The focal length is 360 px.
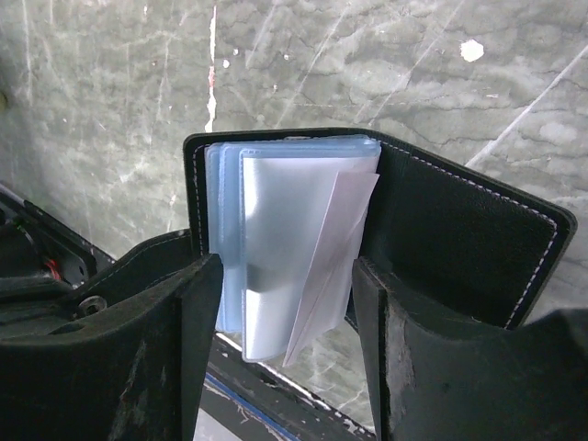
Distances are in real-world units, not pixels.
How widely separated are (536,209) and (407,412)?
0.072 meters

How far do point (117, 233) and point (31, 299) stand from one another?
0.210 metres

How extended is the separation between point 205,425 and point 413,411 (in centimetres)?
35.2

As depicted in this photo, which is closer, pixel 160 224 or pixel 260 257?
pixel 260 257

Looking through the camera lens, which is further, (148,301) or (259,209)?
(259,209)

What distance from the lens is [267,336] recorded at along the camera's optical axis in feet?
0.508

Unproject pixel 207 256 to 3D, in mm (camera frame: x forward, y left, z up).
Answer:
(140, 36, -15)

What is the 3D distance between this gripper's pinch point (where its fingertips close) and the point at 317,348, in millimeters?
102

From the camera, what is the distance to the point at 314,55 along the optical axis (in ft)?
0.501

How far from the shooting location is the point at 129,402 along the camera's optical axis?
0.069 meters

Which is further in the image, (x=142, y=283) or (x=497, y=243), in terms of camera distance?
(x=142, y=283)

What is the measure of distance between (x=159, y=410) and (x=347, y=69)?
13.4 cm

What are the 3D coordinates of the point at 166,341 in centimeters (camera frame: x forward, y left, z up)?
(8.7, 3.2, -3.0)

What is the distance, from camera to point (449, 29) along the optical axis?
12.4cm

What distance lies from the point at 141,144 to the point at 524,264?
226mm

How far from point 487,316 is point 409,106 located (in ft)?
0.272

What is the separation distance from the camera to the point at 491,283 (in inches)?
4.77

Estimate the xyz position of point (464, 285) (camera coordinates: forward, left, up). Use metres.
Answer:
(0.128, -0.058, -0.024)

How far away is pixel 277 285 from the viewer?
14.5cm

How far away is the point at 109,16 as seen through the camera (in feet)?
0.678

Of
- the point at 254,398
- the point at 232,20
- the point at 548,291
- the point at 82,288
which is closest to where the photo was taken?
the point at 82,288

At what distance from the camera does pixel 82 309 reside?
0.119 m

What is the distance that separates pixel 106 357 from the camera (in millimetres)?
60

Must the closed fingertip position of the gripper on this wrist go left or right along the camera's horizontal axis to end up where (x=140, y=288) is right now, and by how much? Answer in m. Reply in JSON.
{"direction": "left", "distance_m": 0.059}

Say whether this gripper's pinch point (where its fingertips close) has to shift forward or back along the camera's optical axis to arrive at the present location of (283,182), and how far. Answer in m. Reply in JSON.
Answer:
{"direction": "back", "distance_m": 0.021}

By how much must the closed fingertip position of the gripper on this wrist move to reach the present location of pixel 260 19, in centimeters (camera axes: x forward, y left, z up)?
(1.0, 1.5, 10.5)

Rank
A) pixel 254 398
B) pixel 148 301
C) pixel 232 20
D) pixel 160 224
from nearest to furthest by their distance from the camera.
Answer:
pixel 148 301 → pixel 232 20 → pixel 160 224 → pixel 254 398
